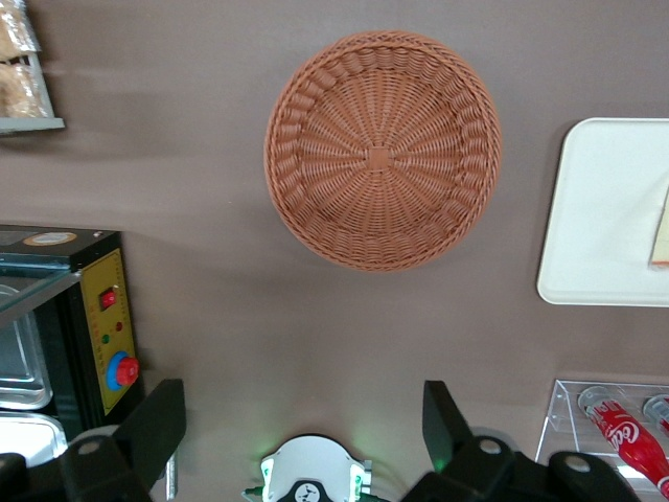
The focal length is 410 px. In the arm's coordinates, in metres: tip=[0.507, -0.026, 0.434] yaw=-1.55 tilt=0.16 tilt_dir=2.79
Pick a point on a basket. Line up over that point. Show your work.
Basket: at (383, 150)
Spot straight below the gripper: (344, 200)
Error right in the picture ≈ 0.052 m
Error up in the picture ≈ 0.068 m
Picture right, in the arm's axes = (cos(yaw), sin(yaw)) = (cos(-1.55), sin(-1.55)) = (0.021, -1.000)
Picture up, in the arm's axes = (-sin(yaw), cos(yaw)) = (1.000, 0.021)
Move = error right × picture right + error up × picture up = 0.052 × (0.021, -1.000) + 0.068 × (1.000, 0.021) = (0.069, -0.051) m
New position = tip + move = (0.507, -0.026) + (0.069, -0.051) = (0.576, -0.077) m
Length of the move = √(0.069² + (-0.051)²) = 0.086 m
Lined up already (within 0.02 m)? 0.086 ≥ 0.02, so no
